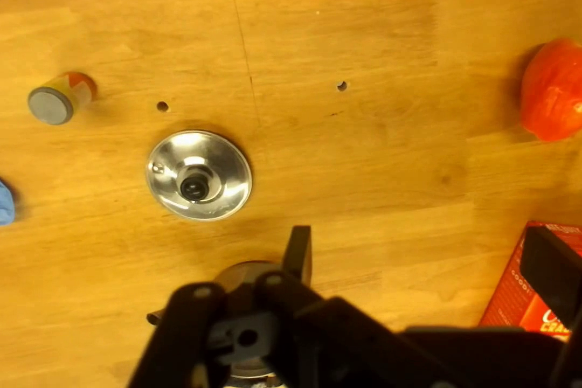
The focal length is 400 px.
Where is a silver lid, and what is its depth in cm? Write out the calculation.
Location: (197, 166)
Endpoints: (146, 175), (250, 175)
Apparent size = 250 - 146 = 104 px
True size ≈ 9.5 cm
Depth = focal length * true size / apparent size = 400 * 9.5 / 104 = 36.5 cm
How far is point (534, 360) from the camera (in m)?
0.086
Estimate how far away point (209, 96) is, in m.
0.347
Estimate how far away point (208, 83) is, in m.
0.342
